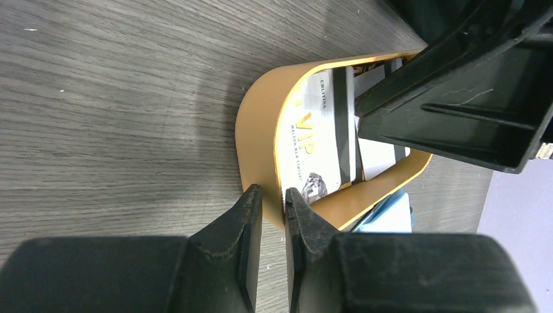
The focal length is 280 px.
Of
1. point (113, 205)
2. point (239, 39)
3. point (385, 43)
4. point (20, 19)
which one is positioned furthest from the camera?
point (385, 43)

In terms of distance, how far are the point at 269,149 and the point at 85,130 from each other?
0.08 meters

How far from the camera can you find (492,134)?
0.479ft

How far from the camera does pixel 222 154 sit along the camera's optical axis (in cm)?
16.1

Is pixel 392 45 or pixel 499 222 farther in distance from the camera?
pixel 499 222

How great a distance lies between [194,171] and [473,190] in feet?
1.88

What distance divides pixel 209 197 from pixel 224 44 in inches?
3.33

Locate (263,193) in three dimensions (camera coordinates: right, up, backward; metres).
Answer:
(-0.007, -0.018, -0.147)

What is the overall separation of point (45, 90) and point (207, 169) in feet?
0.25

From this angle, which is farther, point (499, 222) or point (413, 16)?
point (499, 222)

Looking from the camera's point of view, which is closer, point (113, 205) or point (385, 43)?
point (113, 205)

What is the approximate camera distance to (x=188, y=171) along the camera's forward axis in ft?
0.49

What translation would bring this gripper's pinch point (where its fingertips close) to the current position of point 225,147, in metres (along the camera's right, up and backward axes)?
(-0.027, 0.024, -0.012)

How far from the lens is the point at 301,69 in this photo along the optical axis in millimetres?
138

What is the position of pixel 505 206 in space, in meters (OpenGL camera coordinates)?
(0.496, -0.104, -0.604)

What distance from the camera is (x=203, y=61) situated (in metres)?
0.14

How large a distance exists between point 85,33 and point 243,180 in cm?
9.7

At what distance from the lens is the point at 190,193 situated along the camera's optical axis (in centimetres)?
15.3

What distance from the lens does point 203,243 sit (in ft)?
0.25

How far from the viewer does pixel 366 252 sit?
3.3cm

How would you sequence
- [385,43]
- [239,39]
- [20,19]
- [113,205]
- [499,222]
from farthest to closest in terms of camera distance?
[499,222]
[385,43]
[239,39]
[113,205]
[20,19]

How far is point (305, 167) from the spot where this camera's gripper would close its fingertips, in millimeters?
46

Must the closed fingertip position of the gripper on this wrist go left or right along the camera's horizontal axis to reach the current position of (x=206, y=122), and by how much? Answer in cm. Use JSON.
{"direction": "left", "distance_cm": 3.5}

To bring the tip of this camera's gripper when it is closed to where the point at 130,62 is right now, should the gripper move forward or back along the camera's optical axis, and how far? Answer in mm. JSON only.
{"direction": "back", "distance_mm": 28}

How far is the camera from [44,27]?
0.10 metres

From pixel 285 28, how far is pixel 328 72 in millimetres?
38

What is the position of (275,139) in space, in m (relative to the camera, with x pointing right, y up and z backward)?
(0.000, 0.009, -0.127)
